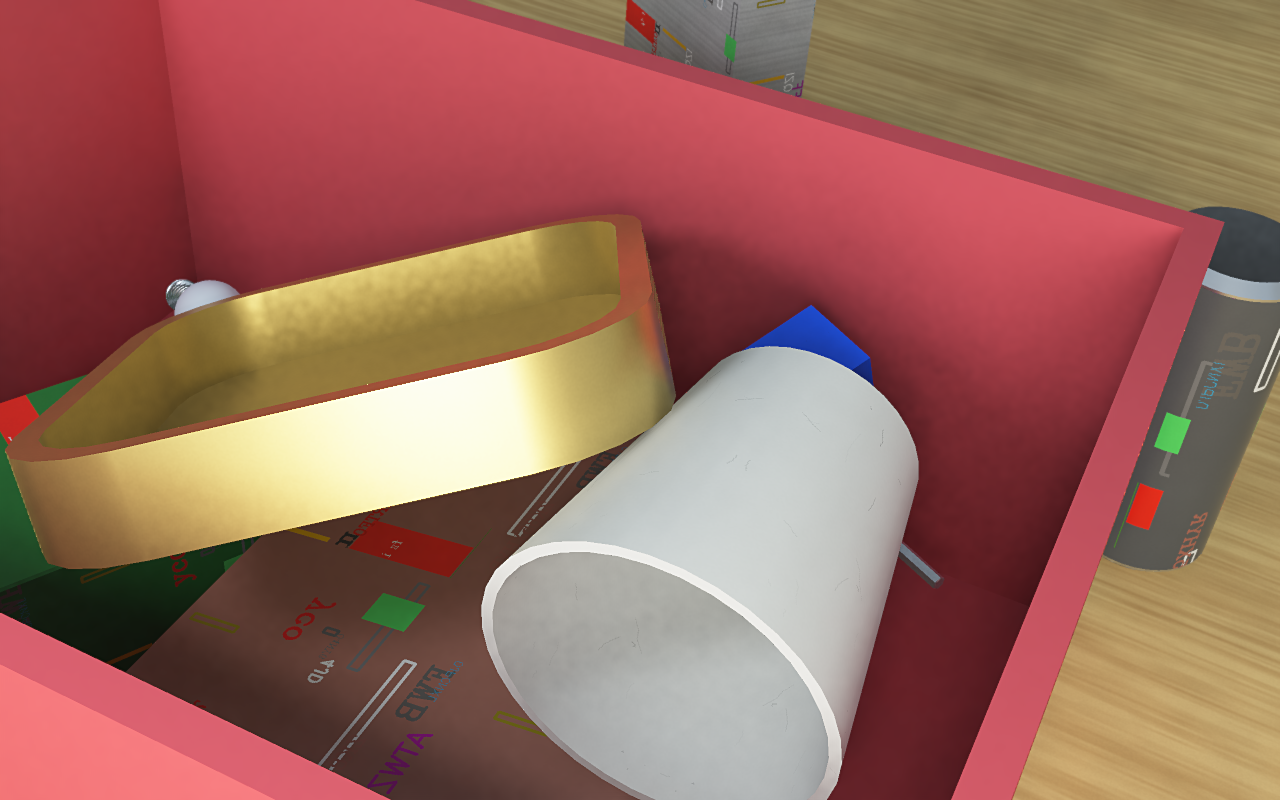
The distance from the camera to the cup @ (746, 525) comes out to 336 mm.
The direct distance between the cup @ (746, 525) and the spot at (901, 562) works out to 257 mm.
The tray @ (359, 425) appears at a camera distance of 359 mm.
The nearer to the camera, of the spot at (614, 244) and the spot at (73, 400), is the spot at (73, 400).
